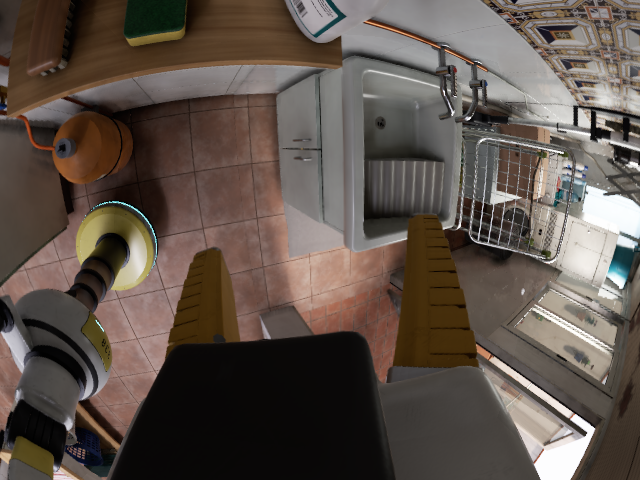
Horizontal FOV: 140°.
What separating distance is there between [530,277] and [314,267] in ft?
7.052

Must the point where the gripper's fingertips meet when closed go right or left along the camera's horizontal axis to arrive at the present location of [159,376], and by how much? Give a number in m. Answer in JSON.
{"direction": "left", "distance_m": 0.020}

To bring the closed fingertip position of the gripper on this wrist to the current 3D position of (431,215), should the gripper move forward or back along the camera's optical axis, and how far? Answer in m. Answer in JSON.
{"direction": "back", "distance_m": 0.020}

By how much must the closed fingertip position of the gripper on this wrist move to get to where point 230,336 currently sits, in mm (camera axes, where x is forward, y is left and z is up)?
(-72, 33, -33)

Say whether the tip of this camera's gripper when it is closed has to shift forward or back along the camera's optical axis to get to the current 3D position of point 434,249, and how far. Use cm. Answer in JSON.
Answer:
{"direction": "back", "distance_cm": 5.9}

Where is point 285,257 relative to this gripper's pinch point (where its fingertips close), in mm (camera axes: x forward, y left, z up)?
(1596, 231, -112)

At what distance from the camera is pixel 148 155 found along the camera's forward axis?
1170 mm

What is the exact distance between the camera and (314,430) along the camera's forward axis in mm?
21

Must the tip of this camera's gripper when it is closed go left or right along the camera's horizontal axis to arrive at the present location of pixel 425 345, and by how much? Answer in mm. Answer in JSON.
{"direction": "right", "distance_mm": 32}

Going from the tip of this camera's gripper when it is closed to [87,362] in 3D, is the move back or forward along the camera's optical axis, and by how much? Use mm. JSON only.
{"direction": "forward", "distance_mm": 227}

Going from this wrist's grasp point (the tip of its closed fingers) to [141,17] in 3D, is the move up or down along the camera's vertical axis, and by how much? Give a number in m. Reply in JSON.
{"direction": "up", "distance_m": 0.225}

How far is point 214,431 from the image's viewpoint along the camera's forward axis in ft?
0.070

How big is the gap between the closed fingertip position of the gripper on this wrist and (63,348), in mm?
644

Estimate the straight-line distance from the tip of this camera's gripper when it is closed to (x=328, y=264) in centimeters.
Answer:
178.7

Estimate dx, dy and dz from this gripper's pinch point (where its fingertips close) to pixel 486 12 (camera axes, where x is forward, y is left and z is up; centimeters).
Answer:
(13.8, -33.8, 46.4)

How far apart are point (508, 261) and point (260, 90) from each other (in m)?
2.836

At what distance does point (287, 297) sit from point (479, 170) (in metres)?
1.608

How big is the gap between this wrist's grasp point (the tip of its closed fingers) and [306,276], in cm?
174.6

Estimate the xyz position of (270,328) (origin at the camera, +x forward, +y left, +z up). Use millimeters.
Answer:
(1675, 333, -595)

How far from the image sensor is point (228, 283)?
148 millimetres
